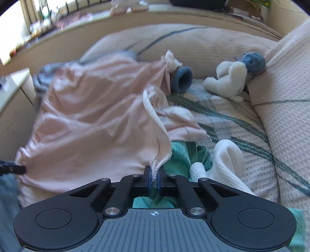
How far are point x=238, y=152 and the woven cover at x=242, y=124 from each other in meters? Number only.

0.105

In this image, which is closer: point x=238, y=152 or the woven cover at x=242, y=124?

point x=238, y=152

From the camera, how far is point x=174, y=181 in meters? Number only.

0.093

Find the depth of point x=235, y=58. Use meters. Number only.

0.307

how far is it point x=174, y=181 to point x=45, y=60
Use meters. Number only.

1.168

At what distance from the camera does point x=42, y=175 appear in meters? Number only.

0.170

